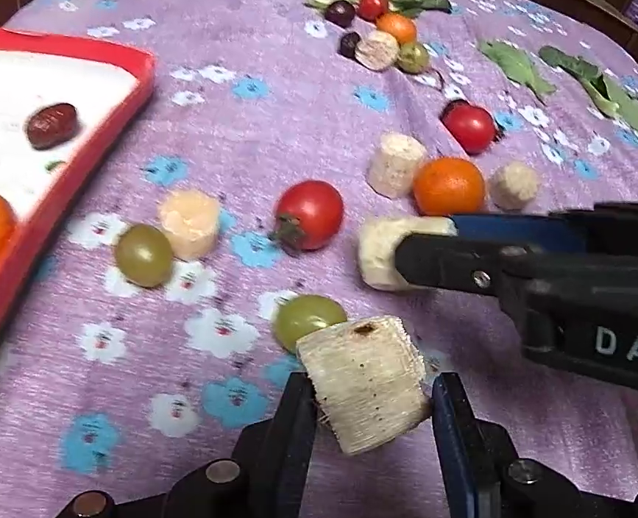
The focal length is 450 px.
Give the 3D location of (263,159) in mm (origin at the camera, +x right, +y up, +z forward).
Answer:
(-30, 53, 236)

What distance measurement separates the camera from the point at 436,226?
164mm

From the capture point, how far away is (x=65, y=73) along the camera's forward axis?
246mm

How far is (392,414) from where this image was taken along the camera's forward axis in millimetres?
109

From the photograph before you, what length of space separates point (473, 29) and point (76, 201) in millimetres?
458

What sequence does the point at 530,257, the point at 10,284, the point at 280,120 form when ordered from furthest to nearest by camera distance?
1. the point at 280,120
2. the point at 10,284
3. the point at 530,257

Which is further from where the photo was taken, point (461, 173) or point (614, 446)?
point (461, 173)

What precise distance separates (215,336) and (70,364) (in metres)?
0.06

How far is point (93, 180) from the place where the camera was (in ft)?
0.68

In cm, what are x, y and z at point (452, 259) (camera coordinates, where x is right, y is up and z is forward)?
(4.1, 0.0, 13.7)

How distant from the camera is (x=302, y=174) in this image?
23.7 centimetres

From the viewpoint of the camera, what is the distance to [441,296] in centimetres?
19.8

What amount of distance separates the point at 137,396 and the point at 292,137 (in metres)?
0.17

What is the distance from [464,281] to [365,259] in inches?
1.82

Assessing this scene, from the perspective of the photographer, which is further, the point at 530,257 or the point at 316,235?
the point at 316,235

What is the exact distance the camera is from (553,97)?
0.38m

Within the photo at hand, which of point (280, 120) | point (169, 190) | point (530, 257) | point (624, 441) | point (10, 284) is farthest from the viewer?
point (280, 120)

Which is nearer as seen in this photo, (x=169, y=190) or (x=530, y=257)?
(x=530, y=257)

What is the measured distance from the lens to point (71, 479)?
121mm

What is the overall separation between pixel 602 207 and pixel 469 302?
0.243ft

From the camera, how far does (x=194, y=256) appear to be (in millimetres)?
186

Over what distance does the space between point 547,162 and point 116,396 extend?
0.973 feet

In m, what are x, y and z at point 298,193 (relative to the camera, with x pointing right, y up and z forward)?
(-0.009, 0.028, 0.191)
